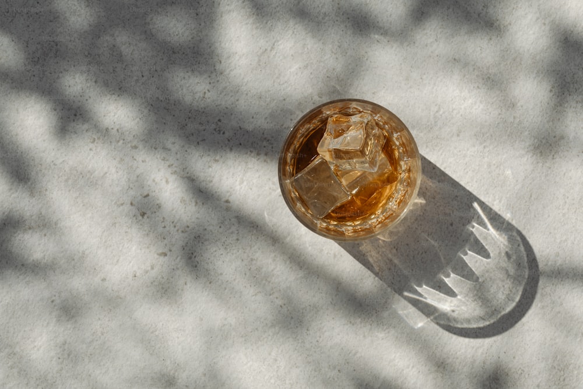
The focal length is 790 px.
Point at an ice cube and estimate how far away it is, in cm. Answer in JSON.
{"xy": [352, 142], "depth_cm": 46.3}
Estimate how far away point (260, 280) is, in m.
0.501
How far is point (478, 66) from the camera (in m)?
0.498
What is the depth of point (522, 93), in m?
0.498
